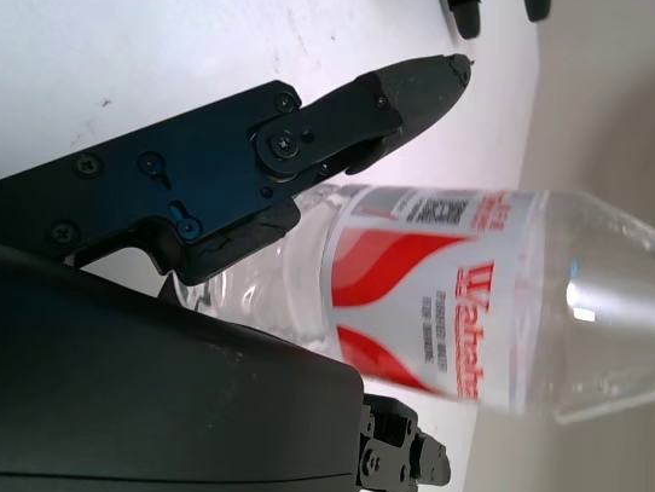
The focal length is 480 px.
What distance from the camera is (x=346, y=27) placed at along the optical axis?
0.262 metres

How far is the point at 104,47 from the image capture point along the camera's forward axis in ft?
0.469

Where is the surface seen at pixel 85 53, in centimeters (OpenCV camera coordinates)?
(-7.1, -5.6, 13.8)

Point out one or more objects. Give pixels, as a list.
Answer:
- red label (419, 308)

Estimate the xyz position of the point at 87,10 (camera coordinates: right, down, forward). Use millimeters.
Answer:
(-70, -68, 138)

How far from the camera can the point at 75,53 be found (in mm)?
136

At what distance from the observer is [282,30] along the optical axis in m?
0.215

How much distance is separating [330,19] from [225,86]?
9.2 cm

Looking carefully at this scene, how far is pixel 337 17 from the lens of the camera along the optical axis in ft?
0.832

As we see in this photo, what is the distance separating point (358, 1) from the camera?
0.270 metres

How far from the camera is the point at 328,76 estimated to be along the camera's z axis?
0.250 m

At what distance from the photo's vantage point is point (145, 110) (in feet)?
0.514
